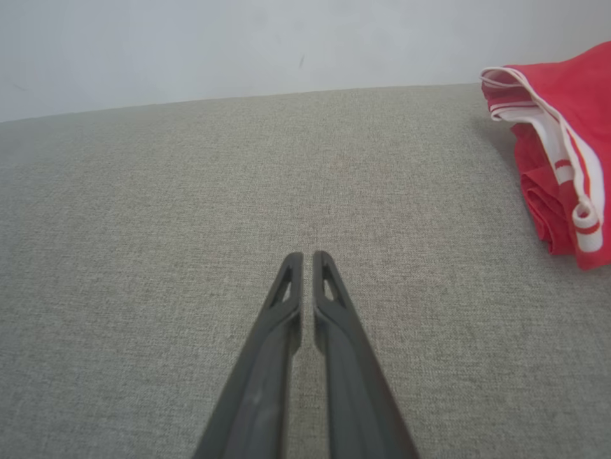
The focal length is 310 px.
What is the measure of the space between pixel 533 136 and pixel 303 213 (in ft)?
0.512

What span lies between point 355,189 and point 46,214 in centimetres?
21.7

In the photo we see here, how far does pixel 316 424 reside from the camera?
115 millimetres

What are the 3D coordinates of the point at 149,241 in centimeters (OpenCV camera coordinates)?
(-9.5, 0.8, 19.2)

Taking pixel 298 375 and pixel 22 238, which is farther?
pixel 22 238

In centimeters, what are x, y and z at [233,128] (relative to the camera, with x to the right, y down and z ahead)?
(-6.5, -9.1, 29.4)

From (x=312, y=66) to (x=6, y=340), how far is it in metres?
0.522

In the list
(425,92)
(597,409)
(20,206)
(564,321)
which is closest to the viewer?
(597,409)

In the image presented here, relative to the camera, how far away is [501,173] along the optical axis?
0.663 feet

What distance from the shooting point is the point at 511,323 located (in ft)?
0.426

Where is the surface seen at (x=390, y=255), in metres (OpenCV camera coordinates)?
(0.045, 0.014, 0.164)

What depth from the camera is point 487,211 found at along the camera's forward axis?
177mm

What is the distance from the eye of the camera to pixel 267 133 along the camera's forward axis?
27.9cm

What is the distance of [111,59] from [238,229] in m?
0.558

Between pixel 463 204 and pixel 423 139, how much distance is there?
0.082 meters

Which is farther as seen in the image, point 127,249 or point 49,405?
point 127,249

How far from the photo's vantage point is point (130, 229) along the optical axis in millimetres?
203

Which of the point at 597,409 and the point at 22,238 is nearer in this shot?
the point at 597,409

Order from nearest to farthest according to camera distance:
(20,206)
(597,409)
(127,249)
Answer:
(597,409) → (127,249) → (20,206)

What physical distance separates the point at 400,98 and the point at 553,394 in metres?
0.282

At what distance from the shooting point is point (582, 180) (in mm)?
129

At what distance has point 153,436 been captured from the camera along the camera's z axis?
0.120 m

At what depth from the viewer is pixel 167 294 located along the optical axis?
0.164 metres
